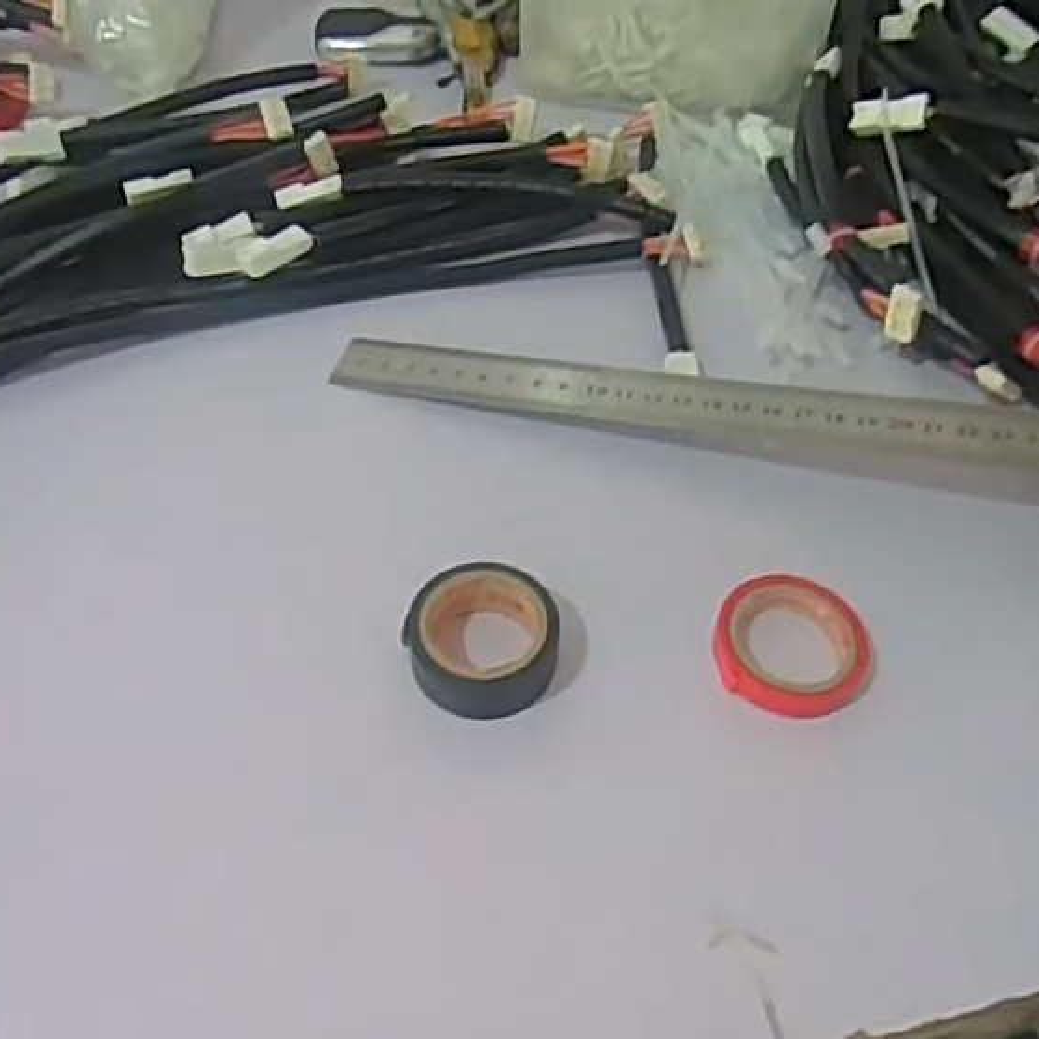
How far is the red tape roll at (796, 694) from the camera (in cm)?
31.9
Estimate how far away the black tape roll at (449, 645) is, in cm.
32.0
